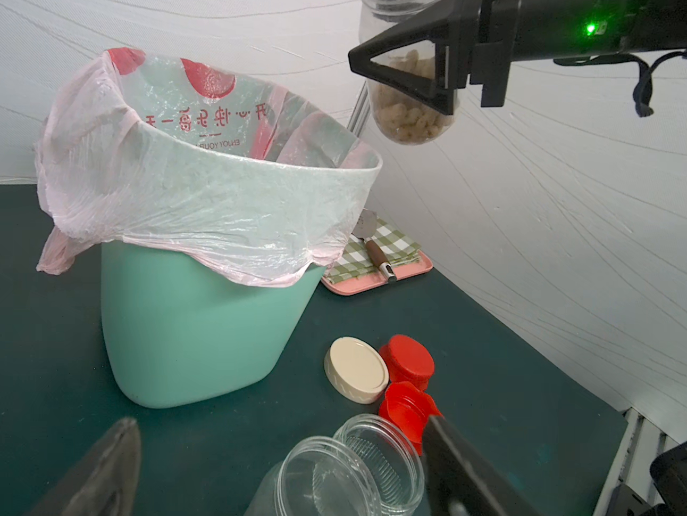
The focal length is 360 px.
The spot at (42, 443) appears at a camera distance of 25.7 cm.
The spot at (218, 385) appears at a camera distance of 33.9 cm.
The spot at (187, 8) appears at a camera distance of 49.3 cm.
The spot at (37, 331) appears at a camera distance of 31.8 cm.
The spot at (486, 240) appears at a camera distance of 79.2 cm.
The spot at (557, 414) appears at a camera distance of 59.6 cm.
